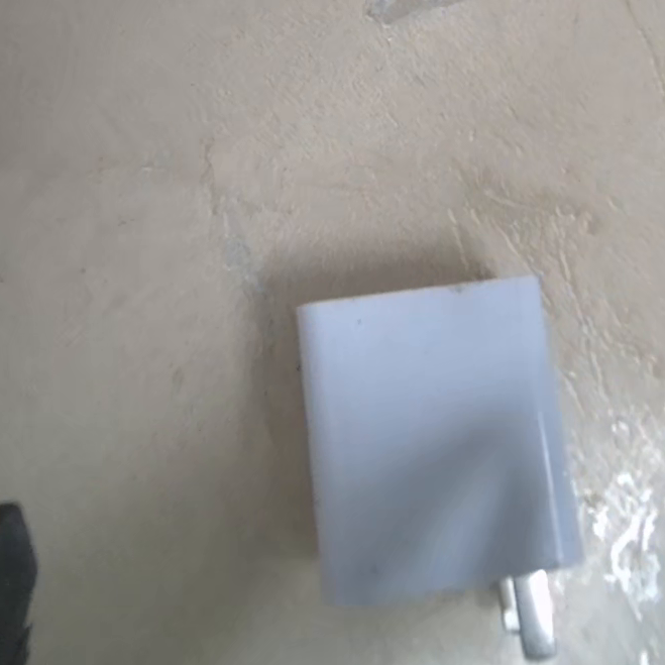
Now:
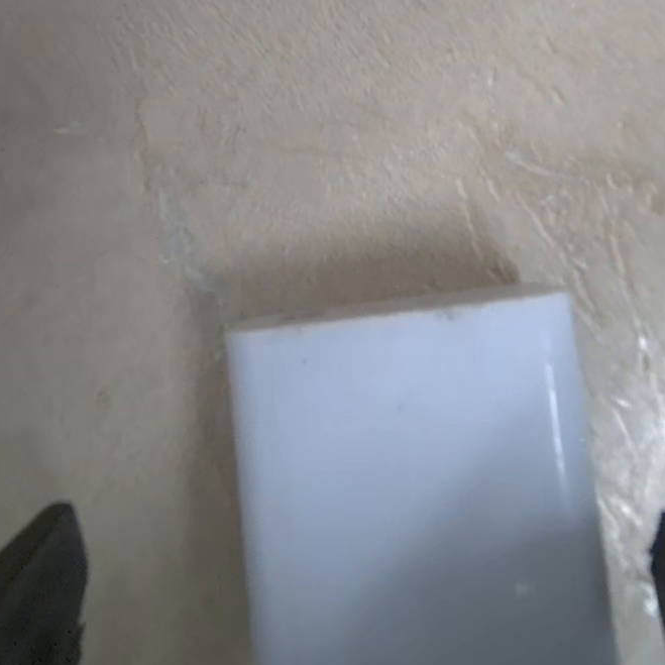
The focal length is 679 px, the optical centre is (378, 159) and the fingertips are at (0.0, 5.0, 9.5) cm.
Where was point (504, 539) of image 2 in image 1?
[504, 450]
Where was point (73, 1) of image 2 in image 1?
[157, 71]
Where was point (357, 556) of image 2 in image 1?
[397, 462]
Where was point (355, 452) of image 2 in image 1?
[395, 388]
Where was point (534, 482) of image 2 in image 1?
[524, 410]
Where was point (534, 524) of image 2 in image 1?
[525, 440]
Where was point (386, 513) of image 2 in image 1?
[418, 431]
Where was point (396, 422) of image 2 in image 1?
[423, 366]
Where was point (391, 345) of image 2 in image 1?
[419, 310]
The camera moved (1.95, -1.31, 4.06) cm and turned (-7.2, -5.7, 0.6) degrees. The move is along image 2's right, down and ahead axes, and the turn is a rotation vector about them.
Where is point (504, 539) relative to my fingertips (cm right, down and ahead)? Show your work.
Same point in image 1: (504, 450)
Lens distortion: small
With the camera's turn undone = (504, 450) rotated by (7.2, 5.7, -0.6) degrees = (571, 357)
Parallax in y = 357 - 539 = -182 px
Pixels from centre = 357 - 159 = 198 px
Depth = (focal length * move down - pixels from centre * move ahead) / parallax = (679 * (-1.31) - 198 * 4.06) / (-182) = (-889.49 - 803.88) / (-182) = -1693.37 / (-182) = 9.3 cm
Right of the camera: about 1.7 cm
Down from the camera: about 4.9 cm
From the fingertips = (right, down, depth) - fingertips = (1.7, 4.9, 9.3) - (0.0, 5.0, 9.5) = (1.7, -0.1, -0.2) cm
Between the fingers? yes
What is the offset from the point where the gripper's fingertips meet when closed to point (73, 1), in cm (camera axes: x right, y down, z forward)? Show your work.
Same point in image 1: (157, 71)
Lens distortion: small
With the camera's turn undone = (157, 71) rotated by (7.2, 5.7, -0.6) degrees = (224, -12)
Parallax in x = 224 - 73 = 151 px
Pixels from centre = 224 - 378 = -154 px
Depth = (focal length * move right - pixels from centre * move ahead) / parallax = (679 * 1.95 - (-154) * 4.06) / 151 = (1324.05 - (-625.24)) / 151 = 1949.29 / 151 = 12.9 cm
Right of the camera: about -5.7 cm
Down from the camera: about -2.8 cm
From the fingertips = (right, down, depth) - fingertips = (-5.7, -2.8, 12.9) - (0.0, 5.0, 9.5) = (-5.7, -7.8, 3.4) cm
Between the fingers? no
